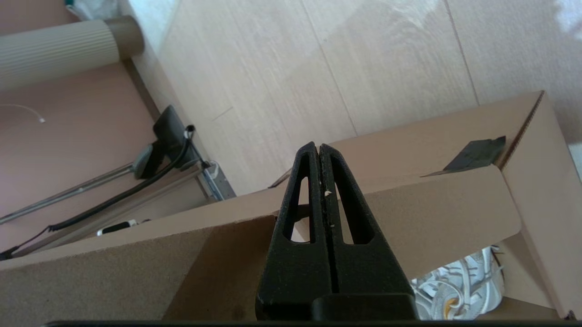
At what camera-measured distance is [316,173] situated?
11.4cm

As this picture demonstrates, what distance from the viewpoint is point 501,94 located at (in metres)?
0.302

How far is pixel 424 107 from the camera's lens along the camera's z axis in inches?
14.32

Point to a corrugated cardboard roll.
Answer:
(59, 45)
